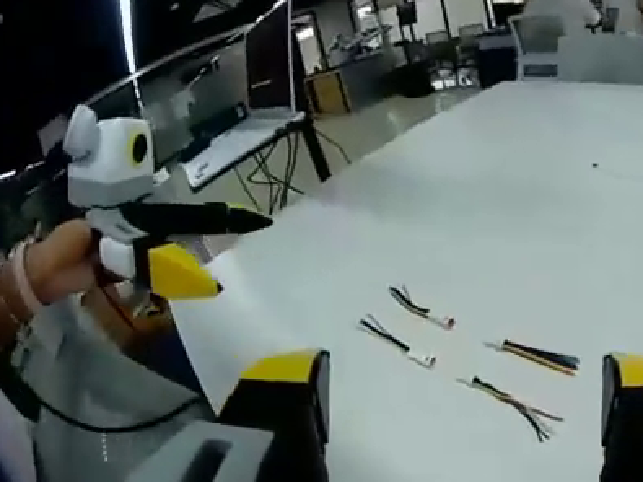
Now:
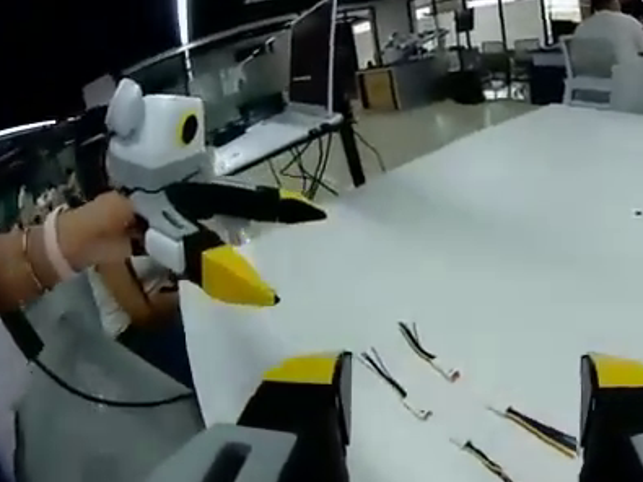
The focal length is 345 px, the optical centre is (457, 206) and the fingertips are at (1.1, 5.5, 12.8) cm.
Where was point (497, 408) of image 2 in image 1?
[494, 343]
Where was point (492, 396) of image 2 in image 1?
[488, 334]
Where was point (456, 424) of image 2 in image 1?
[460, 365]
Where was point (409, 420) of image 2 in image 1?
[415, 369]
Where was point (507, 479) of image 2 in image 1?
[518, 405]
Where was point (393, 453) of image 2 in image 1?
[405, 401]
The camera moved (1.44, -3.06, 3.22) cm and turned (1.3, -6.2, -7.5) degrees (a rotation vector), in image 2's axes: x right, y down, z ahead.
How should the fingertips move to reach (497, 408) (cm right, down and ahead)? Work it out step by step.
In image 1: (494, 343)
Lens distortion: too large to triangulate
Depth ≈ 24.2 cm
Right of the camera ≈ 3.2 cm
Down from the camera ≈ 16.2 cm
From the fingertips = (right, down, depth) - fingertips = (3.2, 16.2, 24.2) - (1.1, 5.5, 12.8) = (2.1, 10.7, 11.4) cm
If I closed now, would that point be between the fingertips? no
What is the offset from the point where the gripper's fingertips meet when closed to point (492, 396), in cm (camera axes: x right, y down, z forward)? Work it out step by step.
In image 1: (488, 334)
Lens distortion: too large to triangulate
Depth ≈ 25.3 cm
Right of the camera ≈ 2.9 cm
Down from the camera ≈ 15.7 cm
From the fingertips = (right, down, depth) - fingertips = (2.9, 15.7, 25.3) - (1.1, 5.5, 12.8) = (1.8, 10.2, 12.5) cm
If I closed now, would that point be between the fingertips? no
